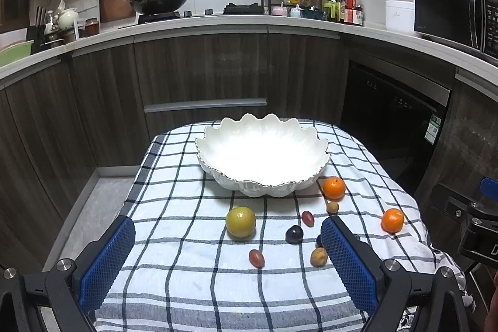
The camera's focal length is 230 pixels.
Hey, how wide's the round yellow-green fruit @ (241, 217)? -> 45 mm
Which has the larger depth value, the round yellow-green fruit @ (241, 217) or the small brown speckled fruit @ (319, 255)? -> the round yellow-green fruit
Which has more distance from the camera: the checked cloth @ (188, 308) or the scalloped white bowl @ (256, 157)? -> the scalloped white bowl
